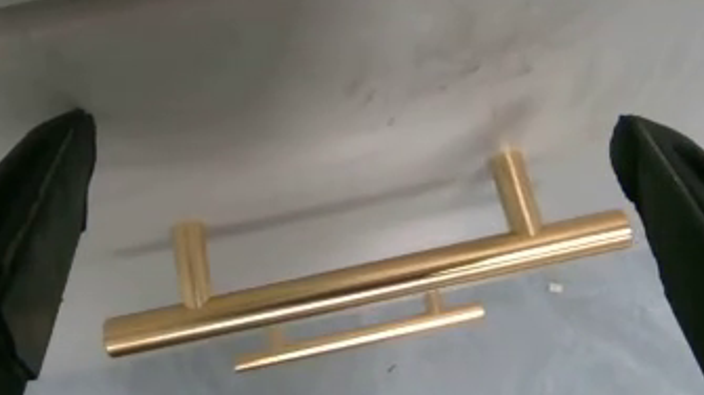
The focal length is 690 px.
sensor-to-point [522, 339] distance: 25.7 inches
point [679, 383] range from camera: 25.4 inches
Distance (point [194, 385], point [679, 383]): 17.4 inches
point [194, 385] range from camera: 25.4 inches
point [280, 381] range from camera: 25.4 inches
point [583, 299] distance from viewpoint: 26.0 inches
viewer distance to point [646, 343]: 25.7 inches
